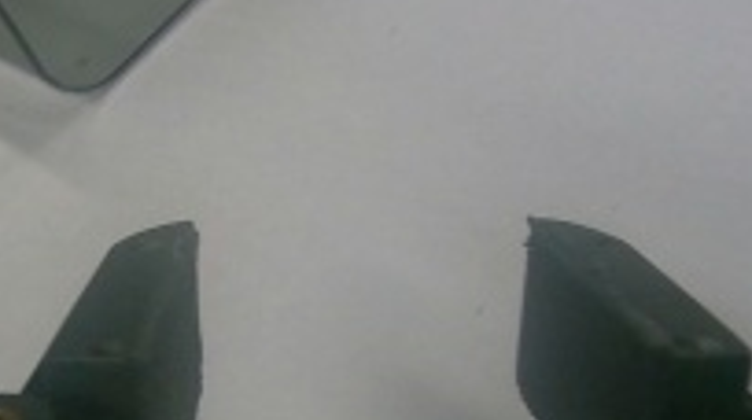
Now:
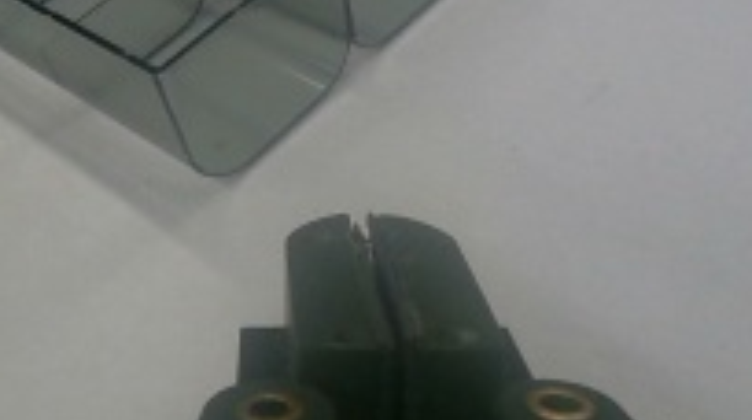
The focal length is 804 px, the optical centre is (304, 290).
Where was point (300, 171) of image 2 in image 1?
[168, 79]
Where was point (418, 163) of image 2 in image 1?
[292, 58]
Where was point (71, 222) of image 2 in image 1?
out of view
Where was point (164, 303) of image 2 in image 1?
[24, 230]
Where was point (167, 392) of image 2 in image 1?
[27, 321]
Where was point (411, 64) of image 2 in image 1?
out of view
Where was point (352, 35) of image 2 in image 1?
out of view
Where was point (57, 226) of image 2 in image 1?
out of view
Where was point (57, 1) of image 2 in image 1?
out of view
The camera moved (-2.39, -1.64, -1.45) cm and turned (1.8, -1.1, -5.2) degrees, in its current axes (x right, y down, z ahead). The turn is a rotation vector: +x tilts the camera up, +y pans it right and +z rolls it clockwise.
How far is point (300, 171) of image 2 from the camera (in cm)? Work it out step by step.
Same point in image 1: (168, 79)
Lens distortion: small
With the camera's turn undone = (168, 79) rotated by (-1.8, 1.1, 5.2) degrees = (203, 96)
Parallax in x = 203 - 300 = -97 px
Pixels from centre = 203 - 304 = -101 px
Depth = (focal length × move right - pixels from centre × move ahead) / parallax = (804 × (-2.39) - (-101) × (-1.45)) / (-97) = (-1921.56 - 146.45) / (-97) = -2068.01 / (-97) = 21.3 cm
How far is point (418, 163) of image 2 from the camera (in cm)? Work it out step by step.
Same point in image 1: (292, 58)
Lens distortion: small
With the camera's turn undone = (292, 58) rotated by (-1.8, 1.1, 5.2) degrees = (327, 86)
Parallax in x = 327 - 418 = -91 px
Pixels from centre = 327 - 304 = 23 px
Depth = (focal length × move right - pixels from centre × move ahead) / parallax = (804 × (-2.39) - 23 × (-1.45)) / (-91) = (-1921.56 - (-33.35)) / (-91) = -1888.21 / (-91) = 20.7 cm
